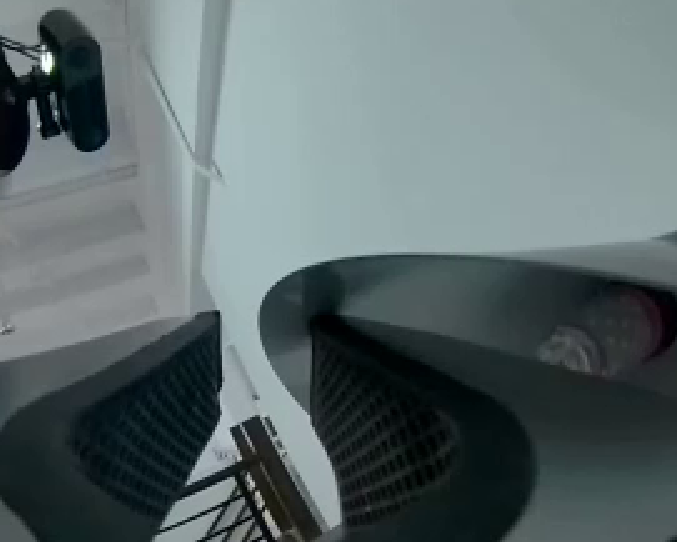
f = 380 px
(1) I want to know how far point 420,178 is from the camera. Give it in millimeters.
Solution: 512 mm.
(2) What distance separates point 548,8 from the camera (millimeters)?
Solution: 277 mm.
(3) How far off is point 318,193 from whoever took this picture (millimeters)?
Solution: 740 mm.
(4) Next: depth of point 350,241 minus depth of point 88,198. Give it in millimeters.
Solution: -1904 mm.
